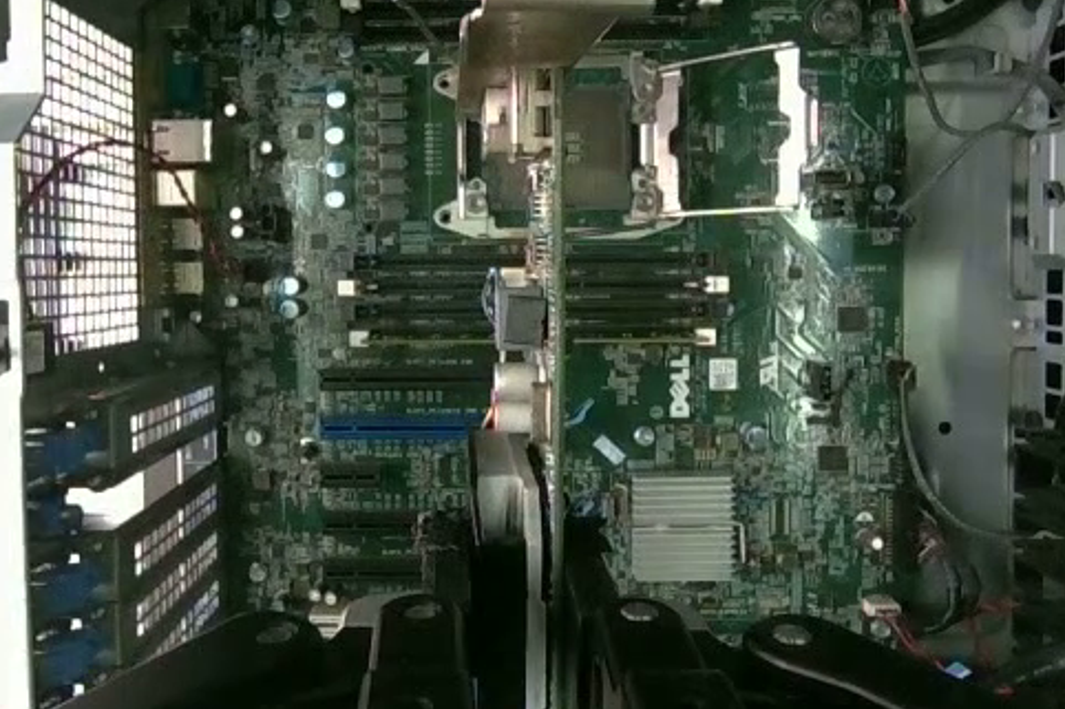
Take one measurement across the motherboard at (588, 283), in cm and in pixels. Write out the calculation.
Actual size ≈ 29.9 cm
Edge pixels: (162, 287), (899, 281)
Size in pixels = sqrt((899 - 162)^2 + (287 - 281)^2) = 737 px
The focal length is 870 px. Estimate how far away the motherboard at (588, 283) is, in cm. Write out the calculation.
Distance from the camera = focal length * actual size / size in pixels = 870 * 29.9 / 737 = 35.3 cm
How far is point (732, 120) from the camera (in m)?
0.355
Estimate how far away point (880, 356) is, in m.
0.354
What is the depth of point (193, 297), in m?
0.358
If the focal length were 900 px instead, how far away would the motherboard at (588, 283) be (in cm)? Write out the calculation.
Distance from the camera = focal length * actual size / size in pixels = 900 * 29.9 / 737 = 36.5 cm
